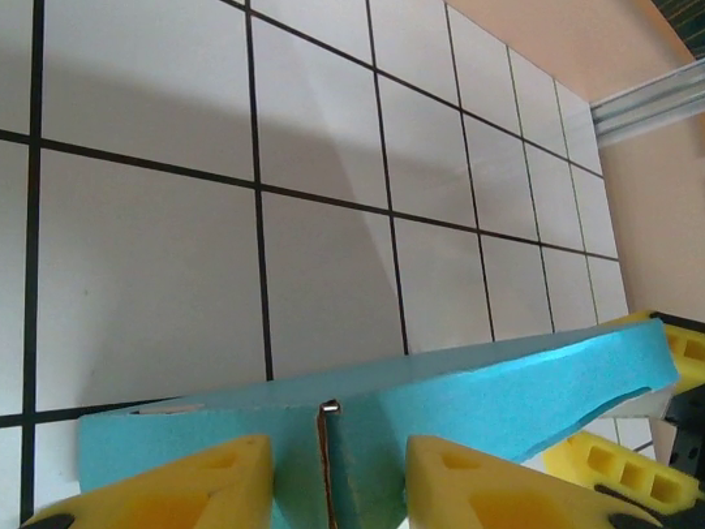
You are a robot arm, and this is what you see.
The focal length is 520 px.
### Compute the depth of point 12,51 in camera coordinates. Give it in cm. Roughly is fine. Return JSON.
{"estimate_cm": 19}

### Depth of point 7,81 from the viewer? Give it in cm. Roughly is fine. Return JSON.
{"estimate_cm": 18}

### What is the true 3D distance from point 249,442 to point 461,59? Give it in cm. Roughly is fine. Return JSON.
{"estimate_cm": 42}

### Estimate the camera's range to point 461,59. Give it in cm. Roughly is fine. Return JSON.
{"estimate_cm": 43}

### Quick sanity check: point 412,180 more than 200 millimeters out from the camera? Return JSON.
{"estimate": true}

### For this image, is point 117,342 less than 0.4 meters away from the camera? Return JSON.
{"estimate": true}

